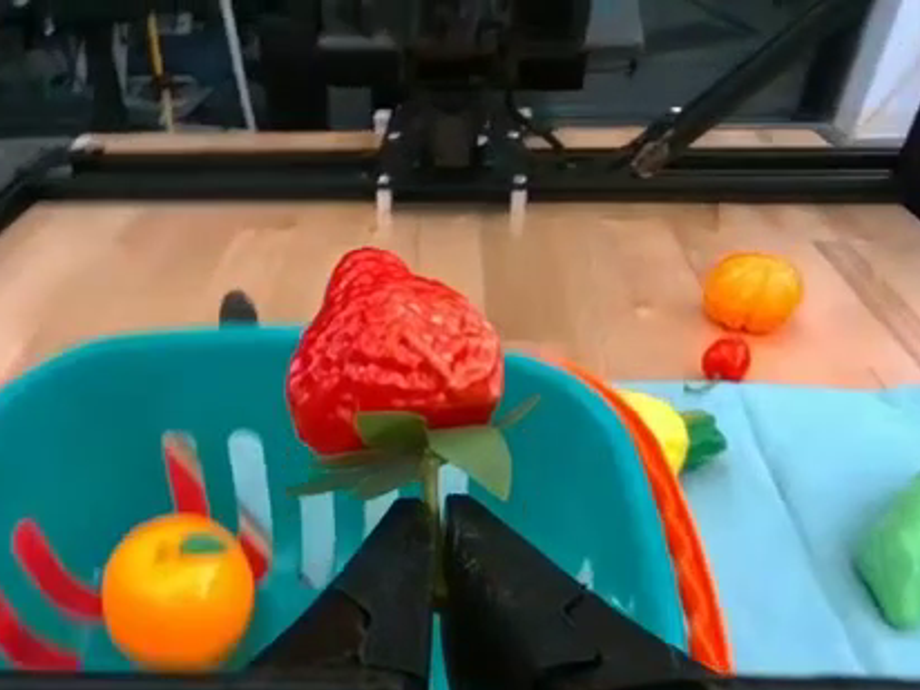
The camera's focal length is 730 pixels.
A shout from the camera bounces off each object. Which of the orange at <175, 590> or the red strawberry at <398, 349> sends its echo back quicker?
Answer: the red strawberry
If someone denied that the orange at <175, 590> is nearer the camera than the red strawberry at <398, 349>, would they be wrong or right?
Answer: right
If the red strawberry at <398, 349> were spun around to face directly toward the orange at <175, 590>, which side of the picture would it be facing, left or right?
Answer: left
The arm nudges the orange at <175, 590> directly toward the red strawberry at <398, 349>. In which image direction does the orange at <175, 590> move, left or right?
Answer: right
